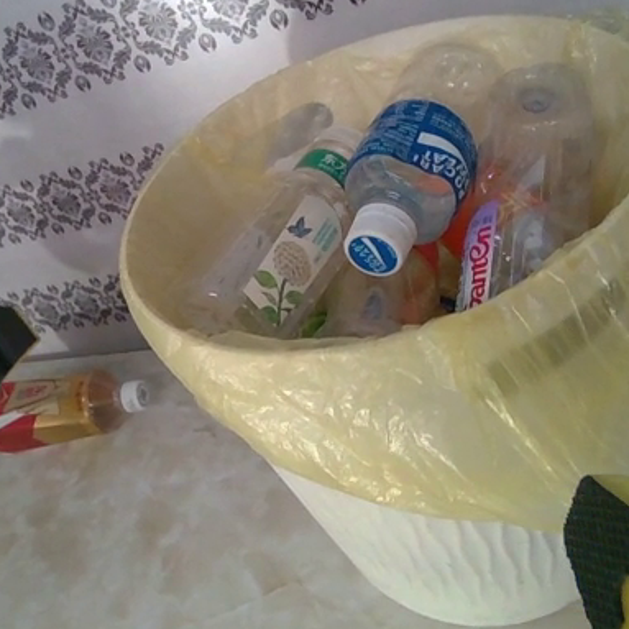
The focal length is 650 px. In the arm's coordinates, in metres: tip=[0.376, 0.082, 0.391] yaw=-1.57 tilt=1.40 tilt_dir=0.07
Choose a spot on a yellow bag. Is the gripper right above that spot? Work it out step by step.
Yellow bag: pixel (475, 414)
Spot straight below the gripper: below the image
Offset right in the image: about 0.037 m
Offset up in the image: about 0.085 m
Image right, in the arm's axes = (cos(yaw), sin(yaw)) = (cos(-1.57), sin(-1.57)) = (0.001, -1.000)
Image up, in the arm's axes = (-sin(yaw), cos(yaw)) = (1.000, 0.001)
Move = offset right * image right + offset up * image up = 0.037 * (0.001, -1.000) + 0.085 * (1.000, 0.001) = (0.085, -0.037) m
Goal = tip + move = (0.376, 0.082) + (0.085, -0.037) = (0.461, 0.045) m
Distance to move = sqrt(0.085^2 + (-0.037)^2) = 0.093 m
Lined up (within 0.02 m)? 0.093 >= 0.02, so no
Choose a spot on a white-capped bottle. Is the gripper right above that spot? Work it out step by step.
White-capped bottle: pixel (537, 151)
Spot straight below the gripper: below the image
Offset right in the image: about 0.114 m
Offset up in the image: about 0.258 m
Image right, in the arm's axes = (cos(yaw), sin(yaw)) = (cos(-1.57), sin(-1.57)) = (0.001, -1.000)
Image up, in the arm's axes = (-sin(yaw), cos(yaw)) = (1.000, 0.001)
Move = offset right * image right + offset up * image up = 0.114 * (0.001, -1.000) + 0.258 * (1.000, 0.001) = (0.258, -0.114) m
Goal = tip + move = (0.376, 0.082) + (0.258, -0.114) = (0.634, -0.032) m
Distance to move = sqrt(0.258^2 + (-0.114)^2) = 0.282 m
Lined up (within 0.02 m)? 0.282 >= 0.02, so no
